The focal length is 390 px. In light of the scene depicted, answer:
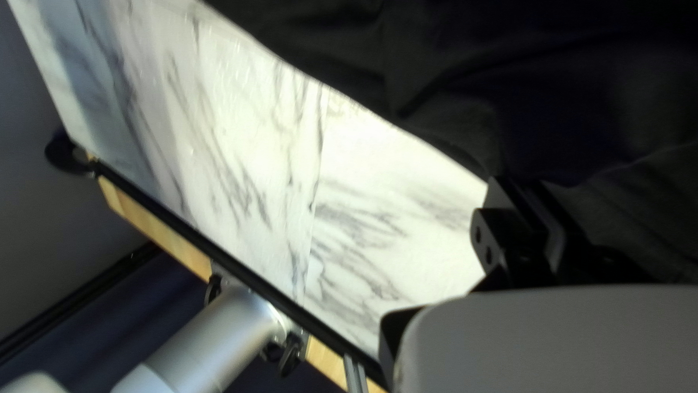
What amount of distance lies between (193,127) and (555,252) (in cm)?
36.3

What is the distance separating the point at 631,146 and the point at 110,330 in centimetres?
92.9

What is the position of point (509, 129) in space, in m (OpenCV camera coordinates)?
(0.071, -0.035, 0.177)

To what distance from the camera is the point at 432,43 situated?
19.2cm

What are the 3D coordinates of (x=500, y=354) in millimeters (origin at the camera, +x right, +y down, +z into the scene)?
(25, 25, 66)

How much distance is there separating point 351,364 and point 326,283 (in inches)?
4.37

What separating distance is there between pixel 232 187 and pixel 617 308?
0.388 meters

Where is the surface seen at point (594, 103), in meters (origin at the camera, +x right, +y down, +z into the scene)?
(0.102, -0.043, 0.164)

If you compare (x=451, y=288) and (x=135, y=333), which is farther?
(x=135, y=333)

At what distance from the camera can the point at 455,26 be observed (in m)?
0.184

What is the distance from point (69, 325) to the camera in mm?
797

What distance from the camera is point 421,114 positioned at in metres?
0.208

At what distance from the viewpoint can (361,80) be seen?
236mm

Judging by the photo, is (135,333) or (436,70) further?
(135,333)

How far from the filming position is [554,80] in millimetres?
169

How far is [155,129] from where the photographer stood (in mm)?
443

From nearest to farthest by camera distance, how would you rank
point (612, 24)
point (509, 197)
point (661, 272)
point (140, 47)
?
point (509, 197), point (612, 24), point (661, 272), point (140, 47)

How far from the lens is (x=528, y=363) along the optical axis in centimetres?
6.4

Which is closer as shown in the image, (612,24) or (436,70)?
(612,24)

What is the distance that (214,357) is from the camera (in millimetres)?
482

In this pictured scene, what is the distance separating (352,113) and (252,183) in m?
0.165

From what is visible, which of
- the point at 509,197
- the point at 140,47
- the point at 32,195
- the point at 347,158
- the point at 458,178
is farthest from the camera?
the point at 32,195

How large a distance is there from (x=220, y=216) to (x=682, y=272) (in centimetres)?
42.8
